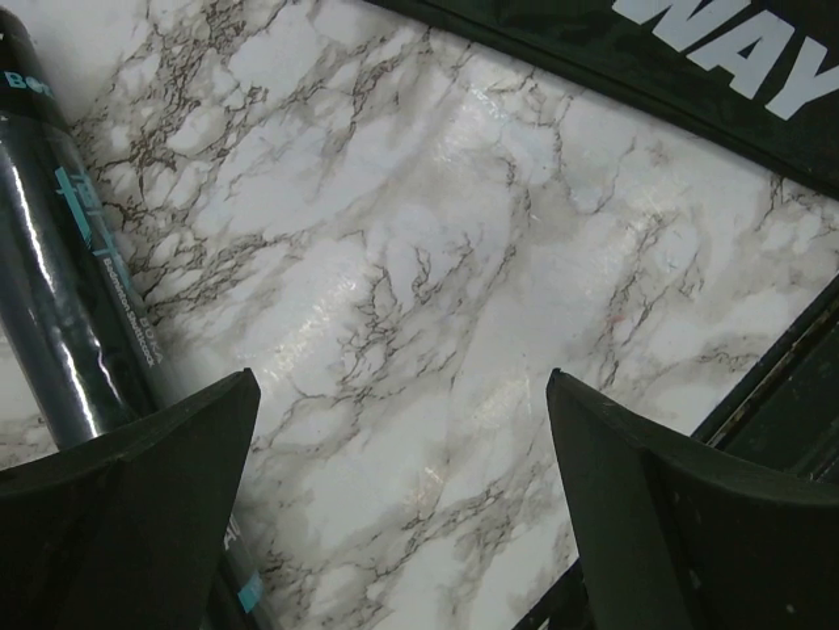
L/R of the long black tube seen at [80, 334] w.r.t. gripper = left
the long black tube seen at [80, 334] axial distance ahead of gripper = 8.4 cm
